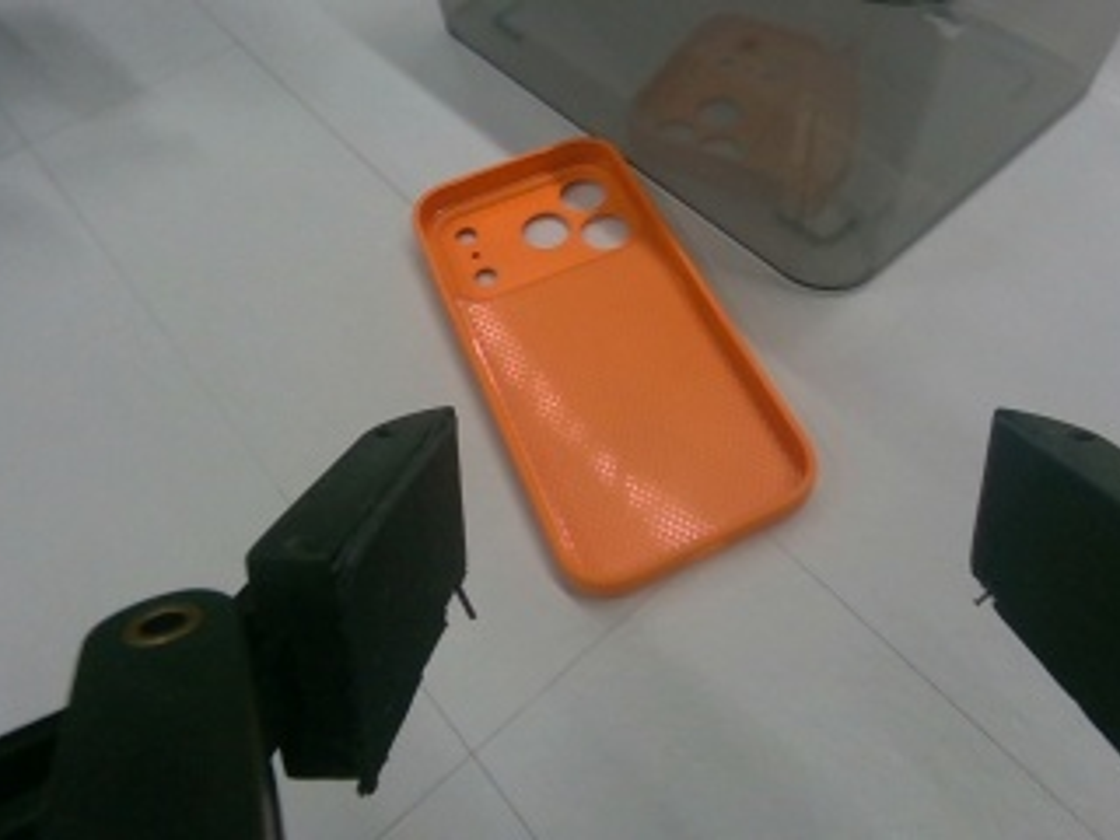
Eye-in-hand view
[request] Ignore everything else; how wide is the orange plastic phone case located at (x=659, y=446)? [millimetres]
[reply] 75 millimetres
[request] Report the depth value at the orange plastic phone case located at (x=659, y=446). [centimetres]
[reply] 22.1 centimetres
